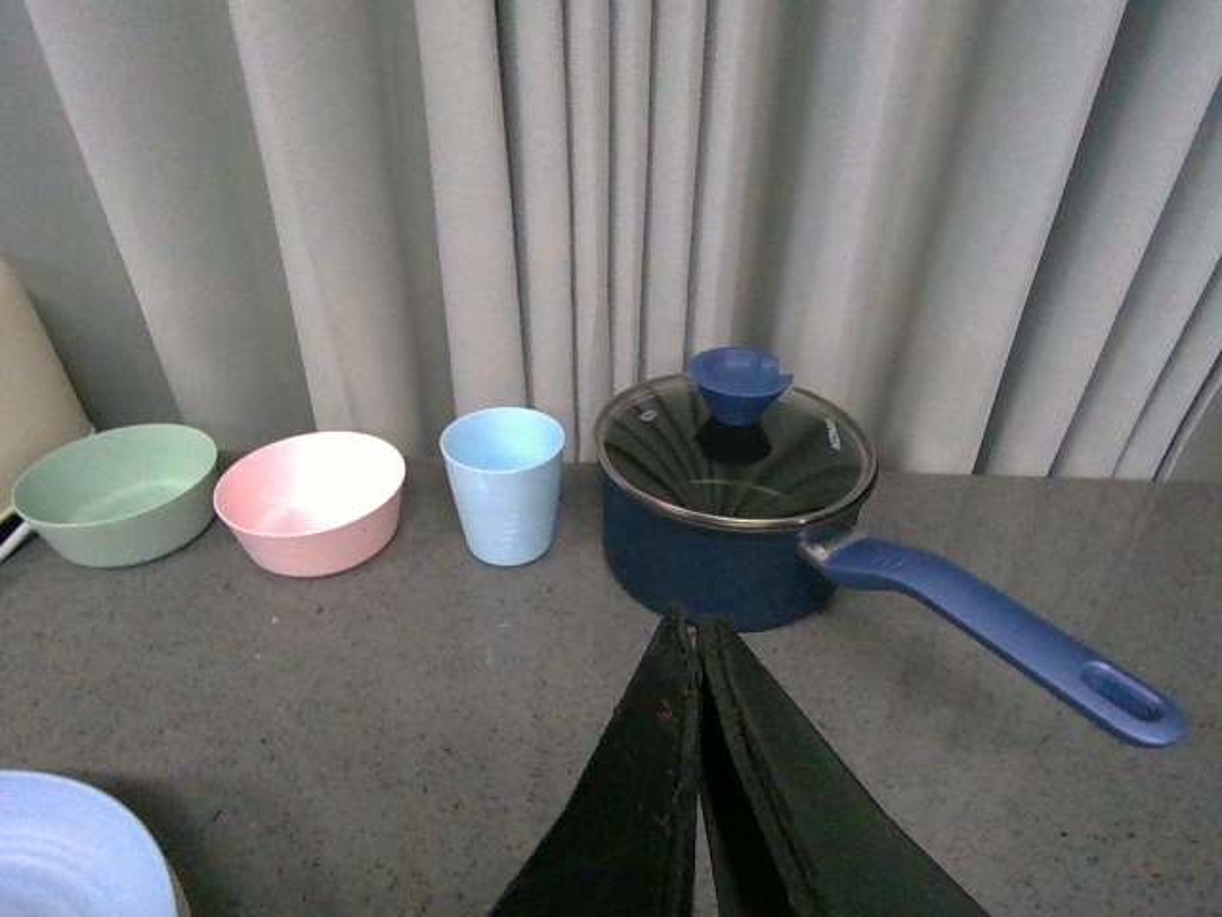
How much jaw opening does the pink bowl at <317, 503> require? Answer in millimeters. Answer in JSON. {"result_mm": 114}
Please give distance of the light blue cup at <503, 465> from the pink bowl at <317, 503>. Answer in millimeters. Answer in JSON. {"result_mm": 138}
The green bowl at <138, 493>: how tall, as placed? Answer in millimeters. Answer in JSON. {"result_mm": 41}
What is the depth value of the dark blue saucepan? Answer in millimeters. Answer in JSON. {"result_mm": 386}
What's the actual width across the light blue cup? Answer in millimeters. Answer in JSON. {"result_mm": 64}
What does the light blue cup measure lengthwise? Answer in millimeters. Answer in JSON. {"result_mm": 106}
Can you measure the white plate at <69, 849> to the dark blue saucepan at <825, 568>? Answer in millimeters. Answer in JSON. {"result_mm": 351}
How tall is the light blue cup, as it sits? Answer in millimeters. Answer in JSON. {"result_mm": 83}
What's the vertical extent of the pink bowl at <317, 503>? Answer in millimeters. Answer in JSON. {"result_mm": 45}
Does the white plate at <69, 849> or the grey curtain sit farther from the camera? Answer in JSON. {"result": "grey curtain"}
